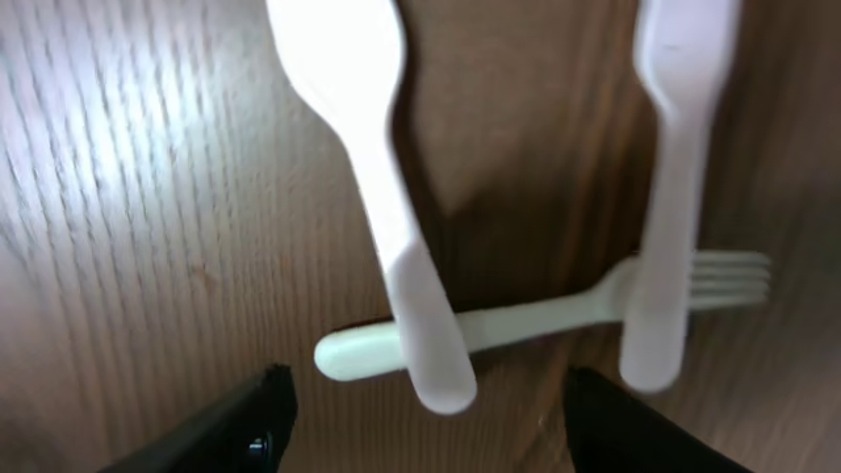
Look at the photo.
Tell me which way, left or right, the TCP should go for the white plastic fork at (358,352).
left
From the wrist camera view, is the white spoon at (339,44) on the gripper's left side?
yes
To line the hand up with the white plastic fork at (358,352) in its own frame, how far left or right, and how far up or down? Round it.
left 2 cm, then down 4 cm
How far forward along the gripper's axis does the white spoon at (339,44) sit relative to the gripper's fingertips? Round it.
roughly 6 cm
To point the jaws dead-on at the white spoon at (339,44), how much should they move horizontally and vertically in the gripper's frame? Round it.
left 2 cm, then up 7 cm
